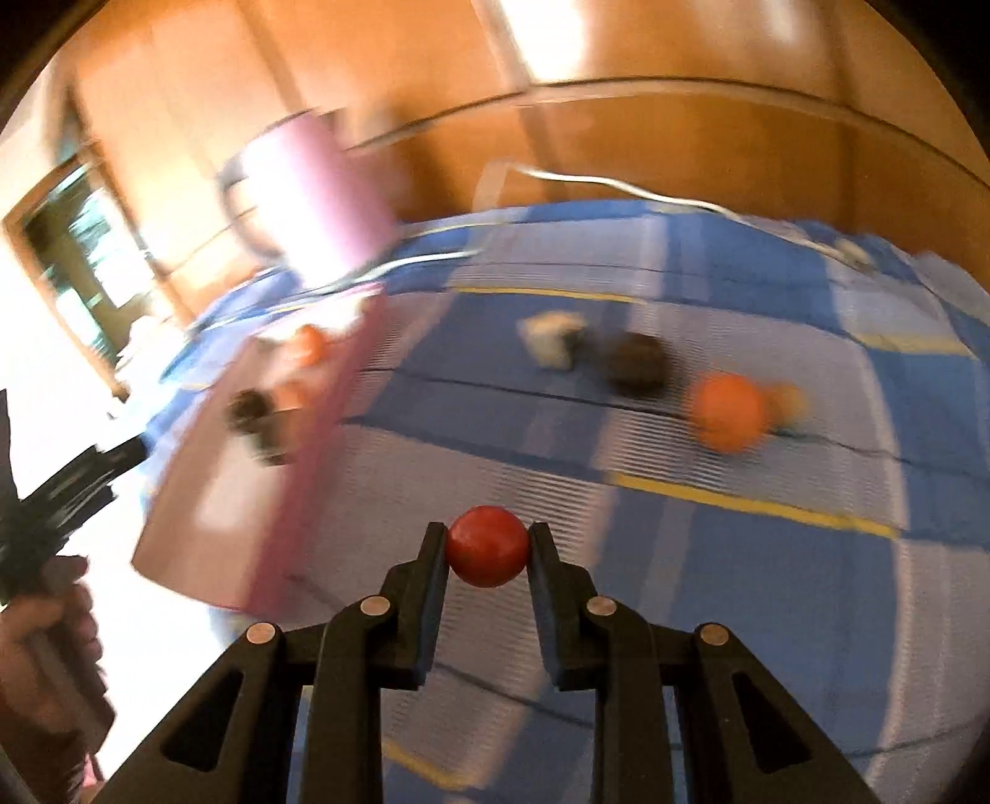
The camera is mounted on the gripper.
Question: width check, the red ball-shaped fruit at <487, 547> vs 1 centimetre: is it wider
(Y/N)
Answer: Y

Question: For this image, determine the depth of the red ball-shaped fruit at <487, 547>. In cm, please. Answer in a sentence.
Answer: Relative to the camera, the red ball-shaped fruit at <487, 547> sits at a depth of 10.5 centimetres.

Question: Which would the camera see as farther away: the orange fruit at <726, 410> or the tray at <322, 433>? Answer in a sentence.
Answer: Ranking the orange fruit at <726, 410> and the tray at <322, 433> by depth, the farther comes out as the tray.

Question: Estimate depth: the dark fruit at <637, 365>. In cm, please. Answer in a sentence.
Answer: The z-distance from the camera to the dark fruit at <637, 365> is 19.4 centimetres.

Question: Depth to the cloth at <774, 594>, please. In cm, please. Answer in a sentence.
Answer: The distance from the camera to the cloth at <774, 594> is 11.5 centimetres.

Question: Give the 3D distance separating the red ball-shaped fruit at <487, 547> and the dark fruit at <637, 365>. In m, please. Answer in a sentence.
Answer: The red ball-shaped fruit at <487, 547> and the dark fruit at <637, 365> are 0.139 metres apart.

